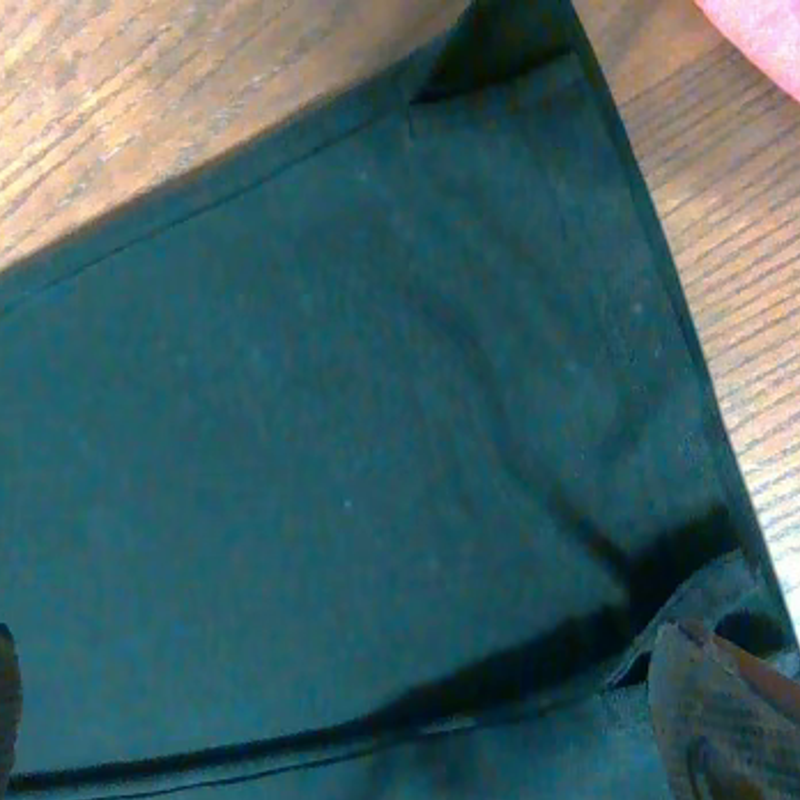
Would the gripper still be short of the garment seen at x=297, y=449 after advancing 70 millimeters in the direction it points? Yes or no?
yes
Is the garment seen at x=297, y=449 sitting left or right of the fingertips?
Relative to my fingers, the garment seen at x=297, y=449 is on my left.
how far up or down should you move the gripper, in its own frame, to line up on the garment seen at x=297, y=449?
The TCP, moving up or down in the gripper frame to center on the garment seen at x=297, y=449, needs to go 37 millimeters down.
